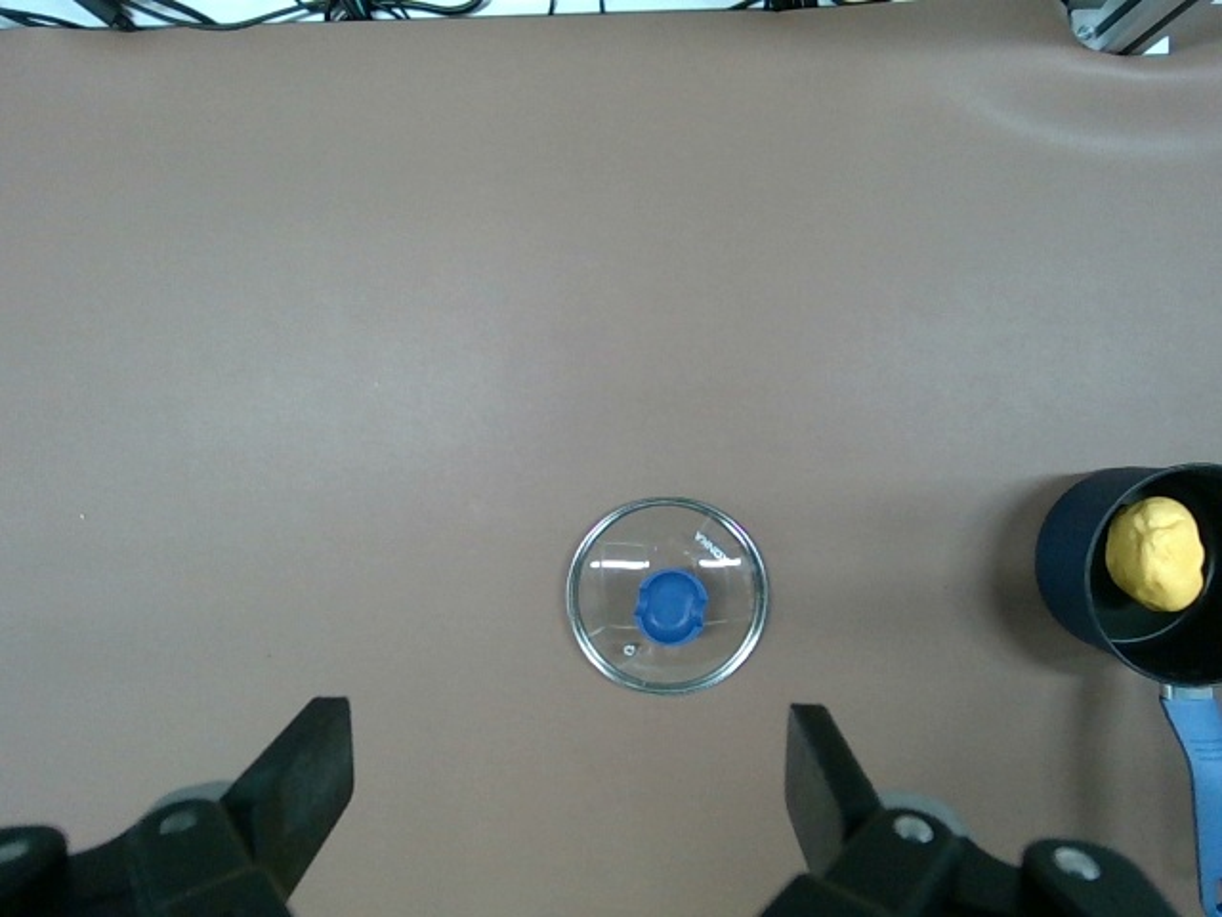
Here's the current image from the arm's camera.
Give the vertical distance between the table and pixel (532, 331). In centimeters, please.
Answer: Its height is 0.0 cm.
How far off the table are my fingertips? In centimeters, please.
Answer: The drop is 48.2 cm.
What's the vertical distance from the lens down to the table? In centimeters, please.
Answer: It's 64.5 cm up.
